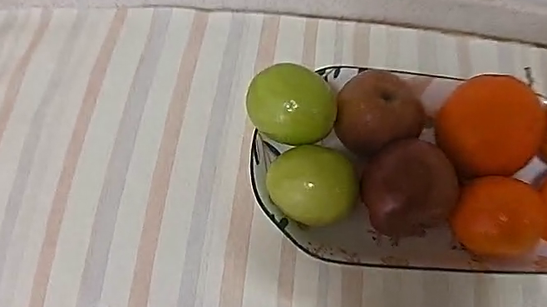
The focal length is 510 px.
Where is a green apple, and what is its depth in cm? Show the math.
Pixel: (290, 104)
Edges: (246, 104), (335, 104)
Apparent span = 335 − 246 = 89 px
Real span ≈ 5.8 cm
Distance = focal length × real span / apparent span = 510 × 5.8 / 89 = 33.2 cm
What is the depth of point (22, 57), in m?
0.416
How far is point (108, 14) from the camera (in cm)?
44.2
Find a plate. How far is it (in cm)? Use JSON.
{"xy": [345, 242], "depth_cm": 34.6}
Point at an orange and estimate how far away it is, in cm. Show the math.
Pixel: (493, 119)
Edges: (461, 83), (522, 166)
Apparent span = √((522 − 461)² + (166 − 83)²) = 103 px
Real span ≈ 7.1 cm
Distance = focal length × real span / apparent span = 510 × 7.1 / 103 = 35.2 cm
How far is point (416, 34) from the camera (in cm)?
45.2
